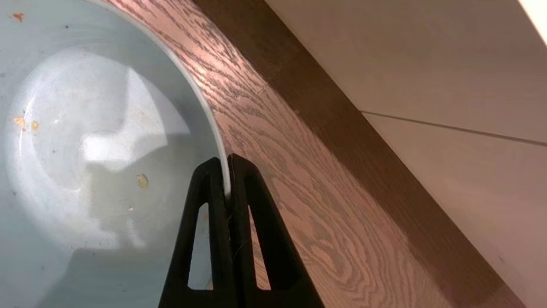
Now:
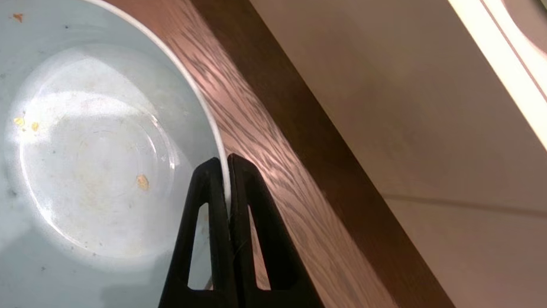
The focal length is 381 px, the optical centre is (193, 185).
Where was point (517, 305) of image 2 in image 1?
[505, 211]
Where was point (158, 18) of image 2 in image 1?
out of view
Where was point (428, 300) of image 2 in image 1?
[409, 195]
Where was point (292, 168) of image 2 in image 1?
[259, 91]
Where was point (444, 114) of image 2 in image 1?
[438, 40]
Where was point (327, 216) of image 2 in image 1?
[303, 135]
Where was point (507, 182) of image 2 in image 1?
[510, 111]
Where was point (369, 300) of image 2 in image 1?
[354, 207]
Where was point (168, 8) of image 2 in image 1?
out of view
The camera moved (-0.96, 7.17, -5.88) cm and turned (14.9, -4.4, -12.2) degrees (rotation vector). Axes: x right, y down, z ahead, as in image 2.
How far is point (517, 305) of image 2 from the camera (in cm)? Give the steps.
Same point in image 1: (505, 211)
Lens distortion: too large to triangulate
Estimated depth ≈ 41.6 cm
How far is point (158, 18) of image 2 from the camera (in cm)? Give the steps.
Same point in image 1: out of view, so can't triangulate
Estimated depth ≈ 68.4 cm
